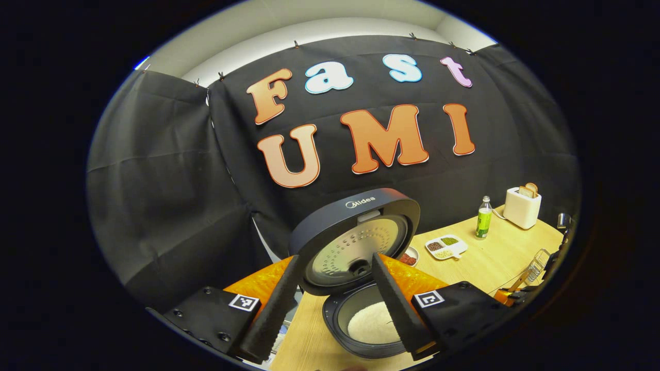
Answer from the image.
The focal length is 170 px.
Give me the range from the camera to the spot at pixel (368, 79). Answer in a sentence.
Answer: The depth is 56.6 cm.
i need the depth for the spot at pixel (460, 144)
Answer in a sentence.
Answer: The camera is 57.0 cm from the spot at pixel (460, 144).
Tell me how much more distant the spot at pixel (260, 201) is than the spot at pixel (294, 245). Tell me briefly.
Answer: About 72.7 cm further away.
